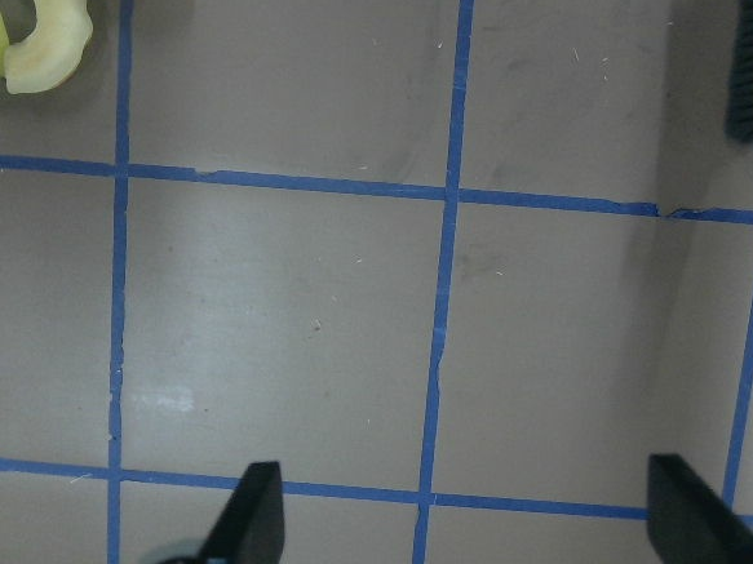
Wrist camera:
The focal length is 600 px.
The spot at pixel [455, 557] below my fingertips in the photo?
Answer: Yes.
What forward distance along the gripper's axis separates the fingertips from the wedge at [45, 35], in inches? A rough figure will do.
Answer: 10in forward.
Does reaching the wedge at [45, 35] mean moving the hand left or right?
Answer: Left, I think.
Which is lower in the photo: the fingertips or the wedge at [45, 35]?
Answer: The fingertips are lower in the photo.
